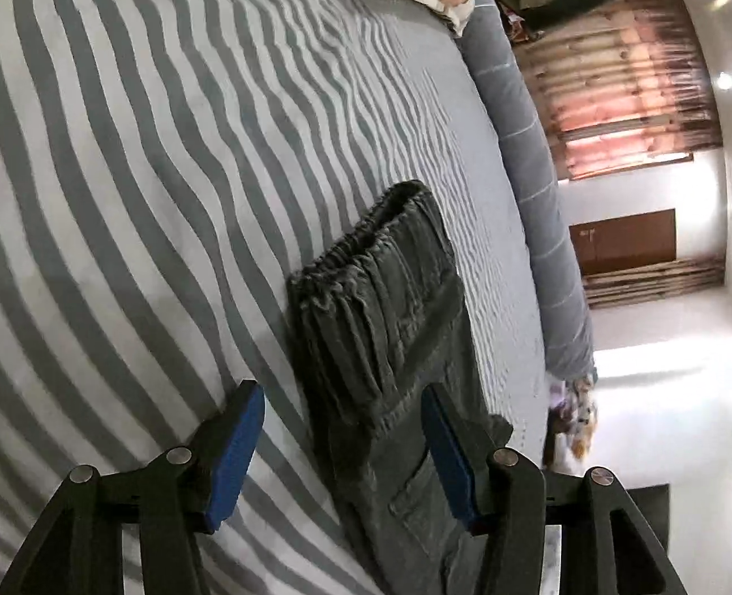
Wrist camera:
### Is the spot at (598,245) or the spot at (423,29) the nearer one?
the spot at (423,29)

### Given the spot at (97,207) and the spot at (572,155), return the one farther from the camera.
the spot at (572,155)

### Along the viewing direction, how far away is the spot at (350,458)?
around 13.6 cm

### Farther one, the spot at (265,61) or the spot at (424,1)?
the spot at (424,1)

